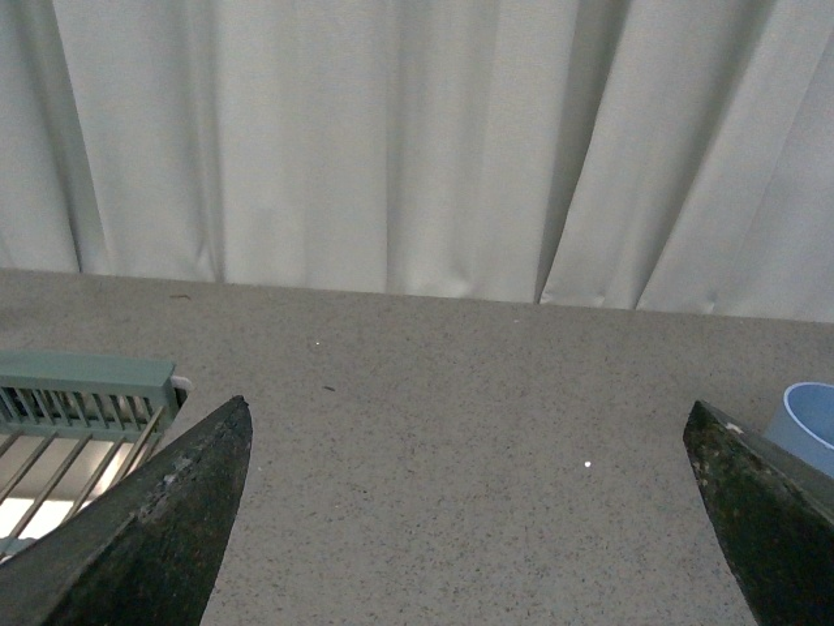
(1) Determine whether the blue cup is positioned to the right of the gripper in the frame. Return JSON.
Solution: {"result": true}
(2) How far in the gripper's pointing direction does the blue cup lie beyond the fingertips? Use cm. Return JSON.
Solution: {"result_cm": 19.2}
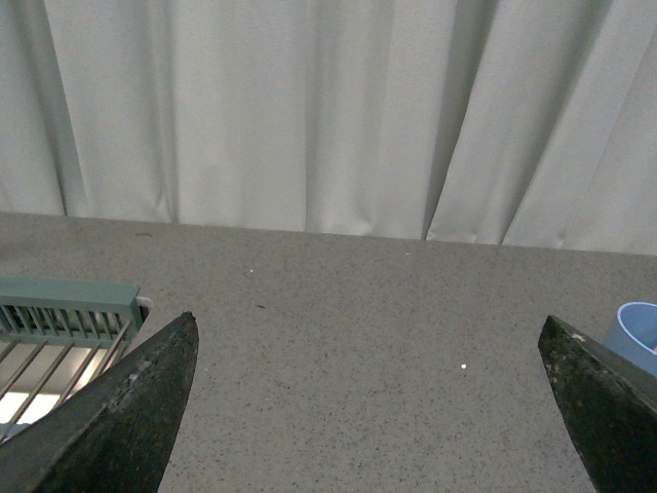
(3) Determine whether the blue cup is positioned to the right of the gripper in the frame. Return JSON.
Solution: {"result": true}
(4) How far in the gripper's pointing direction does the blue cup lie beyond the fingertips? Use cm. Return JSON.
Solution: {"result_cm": 19.1}
